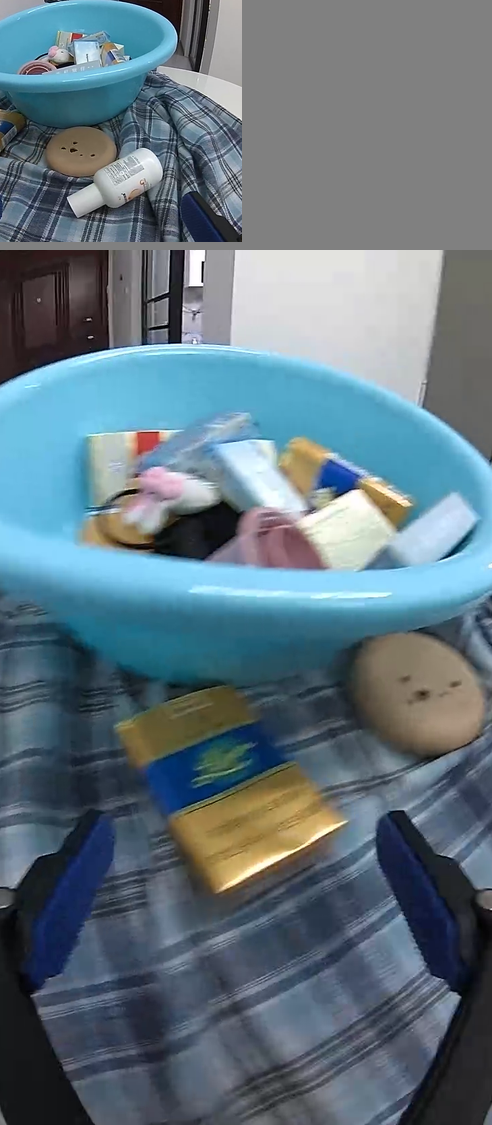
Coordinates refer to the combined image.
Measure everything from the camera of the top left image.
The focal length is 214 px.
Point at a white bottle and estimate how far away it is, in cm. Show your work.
Location: (119, 181)
Endpoints: (71, 209), (159, 160)
Apparent span = √((159 − 71)² + (209 − 160)²) = 101 px
Physical span ≈ 8.9 cm
Distance = focal length × physical span ÷ apparent span = 214 × 8.9 ÷ 101 = 18.9 cm
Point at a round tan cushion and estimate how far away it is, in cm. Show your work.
Location: (81, 151)
Endpoints: (45, 152), (116, 152)
Apparent span = 116 − 45 = 71 px
Physical span ≈ 8.2 cm
Distance = focal length × physical span ÷ apparent span = 214 × 8.2 ÷ 71 = 24.7 cm
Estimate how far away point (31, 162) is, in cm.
25.0
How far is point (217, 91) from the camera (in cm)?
41.1
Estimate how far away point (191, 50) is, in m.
2.75
